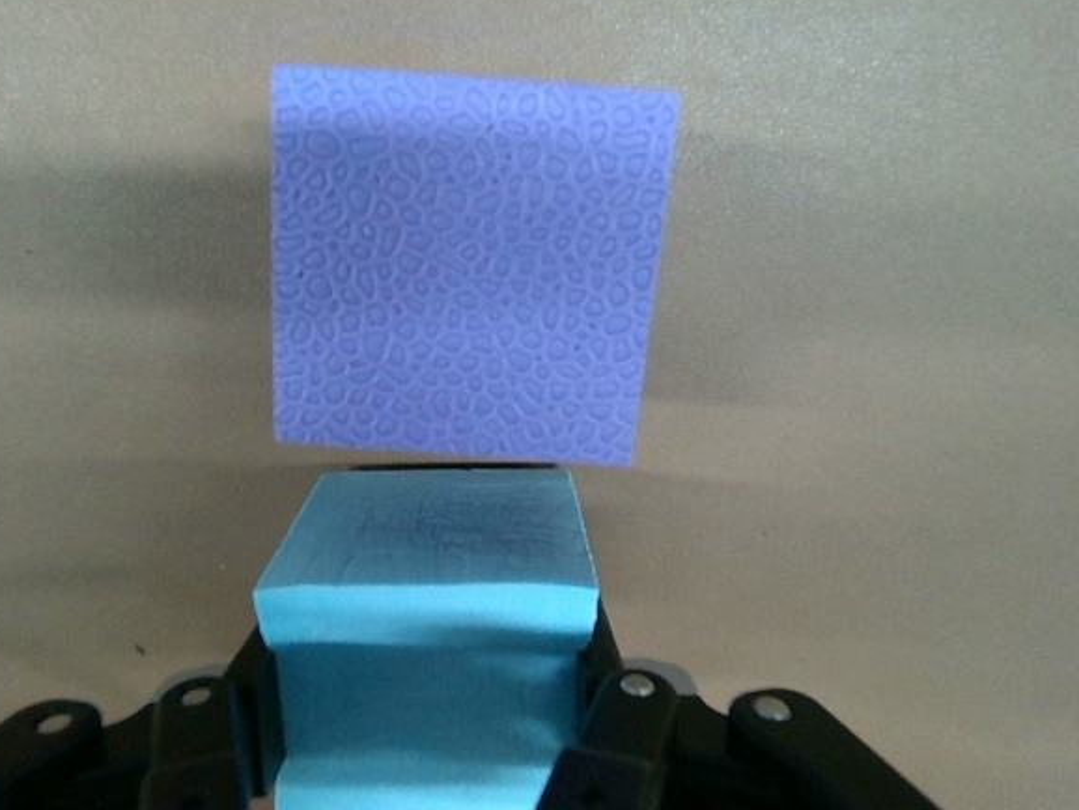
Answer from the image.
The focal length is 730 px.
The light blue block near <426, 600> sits 12 cm from the camera.
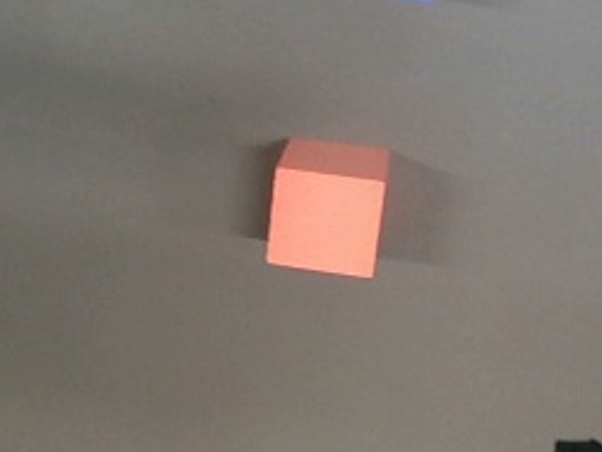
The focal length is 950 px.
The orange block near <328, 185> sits 54 cm from the camera.
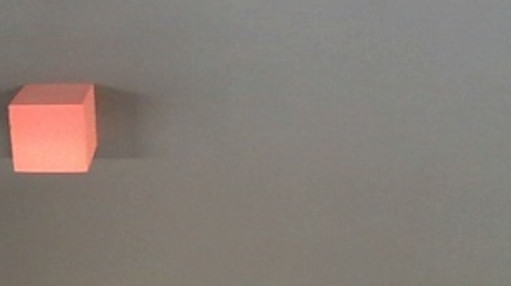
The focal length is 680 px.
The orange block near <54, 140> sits 56 cm from the camera.
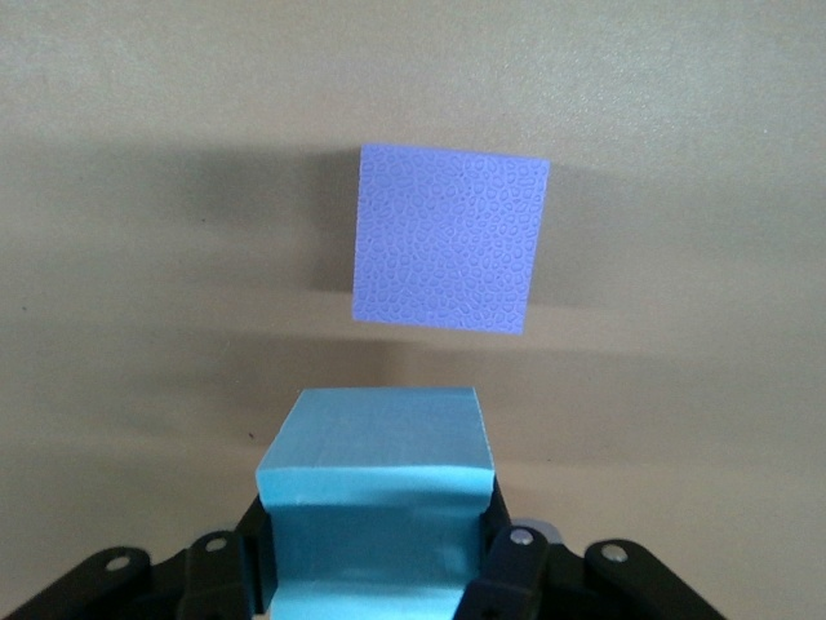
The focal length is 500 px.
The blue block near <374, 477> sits 13 cm from the camera.
